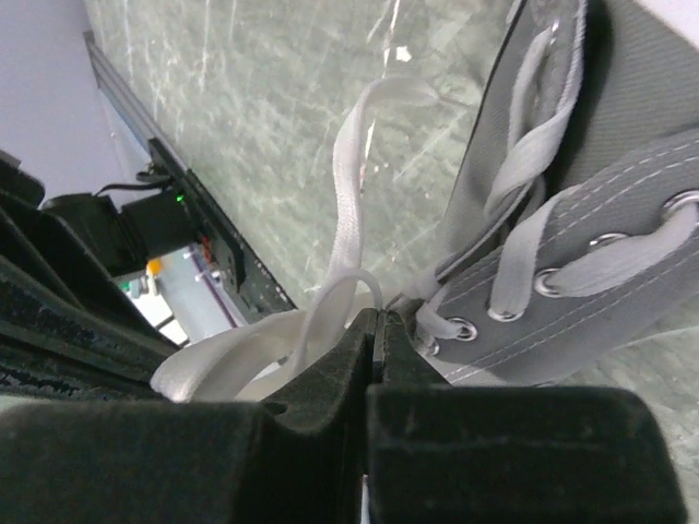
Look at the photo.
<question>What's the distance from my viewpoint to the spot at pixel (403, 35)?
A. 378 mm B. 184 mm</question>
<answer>B.</answer>
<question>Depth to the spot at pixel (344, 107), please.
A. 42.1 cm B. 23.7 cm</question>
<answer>B.</answer>
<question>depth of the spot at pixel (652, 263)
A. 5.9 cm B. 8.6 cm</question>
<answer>B.</answer>
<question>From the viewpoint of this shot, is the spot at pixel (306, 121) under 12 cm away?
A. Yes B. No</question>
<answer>B.</answer>
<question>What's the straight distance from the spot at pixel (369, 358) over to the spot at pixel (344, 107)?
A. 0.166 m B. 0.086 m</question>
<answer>A.</answer>
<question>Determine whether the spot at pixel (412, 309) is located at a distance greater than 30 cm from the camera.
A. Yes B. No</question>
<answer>B.</answer>
